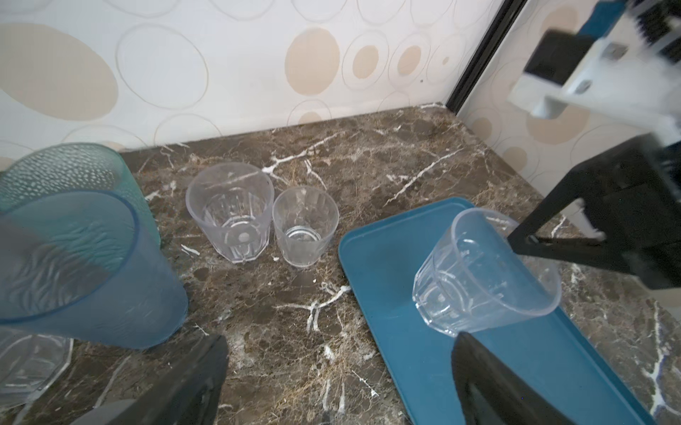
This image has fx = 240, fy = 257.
sideways alignment to the dark teal tray at [542, 347] (cm; use signs: + is right) ... 26.3
the blue tumbler at [72, 253] lateral displacement from the jaws (cm; count right as positive) ... -20.9
Cam view up-or-down from the gripper axis for the dark teal tray at [542, 347] ... down
